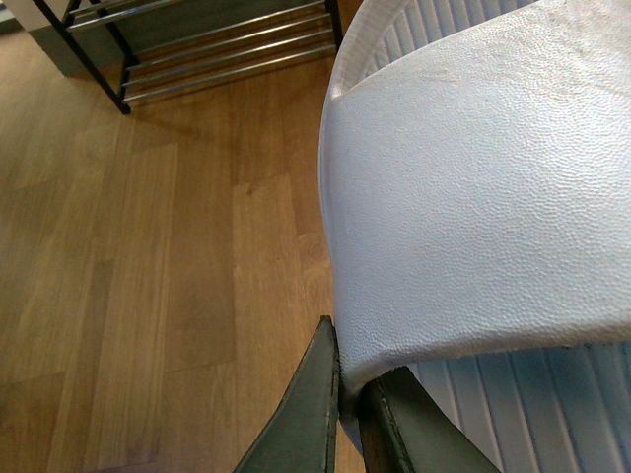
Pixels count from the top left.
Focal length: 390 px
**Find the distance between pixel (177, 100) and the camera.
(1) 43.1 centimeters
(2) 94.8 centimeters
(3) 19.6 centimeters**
(2)

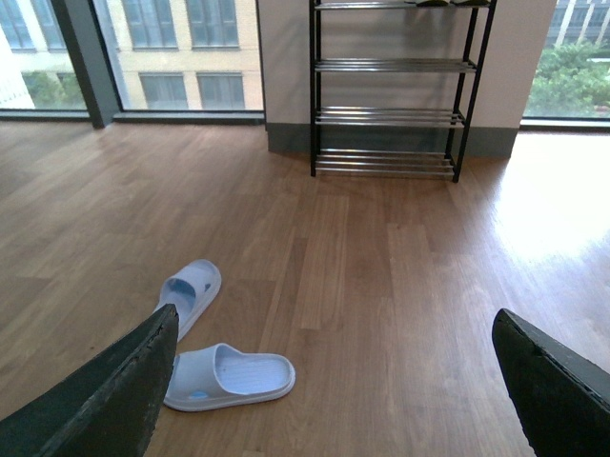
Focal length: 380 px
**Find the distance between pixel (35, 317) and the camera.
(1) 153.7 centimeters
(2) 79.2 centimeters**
(2)

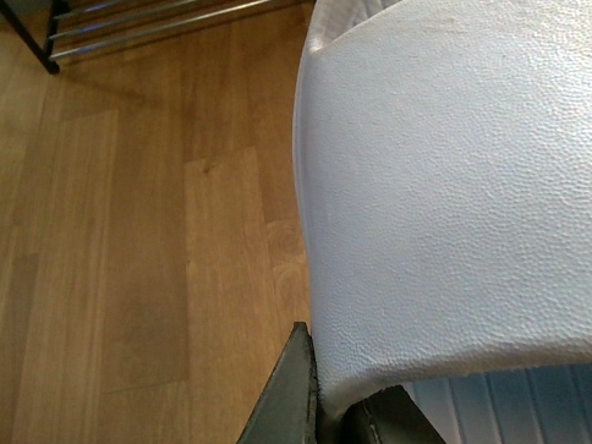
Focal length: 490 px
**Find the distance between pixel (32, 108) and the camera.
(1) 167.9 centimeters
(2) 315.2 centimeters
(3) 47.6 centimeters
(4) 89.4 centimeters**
(4)

